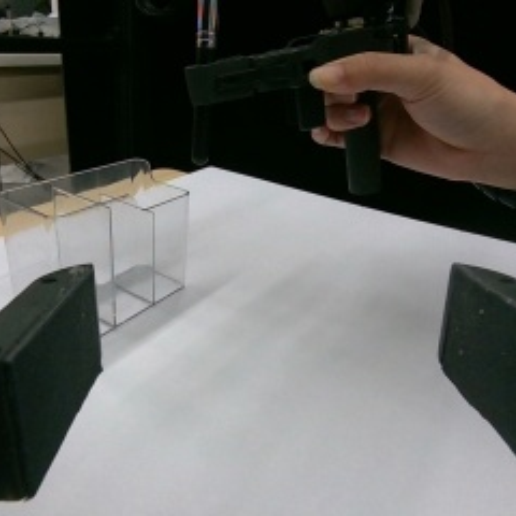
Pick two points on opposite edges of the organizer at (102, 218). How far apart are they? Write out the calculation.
Real size ≈ 12.9 cm
Opposite edges: (11, 271), (185, 229)
Apparent size = √((185 − 11)² + (271 − 229)²) = 179 px
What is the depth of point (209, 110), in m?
0.306
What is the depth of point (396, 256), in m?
0.495
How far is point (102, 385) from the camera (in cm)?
29.0
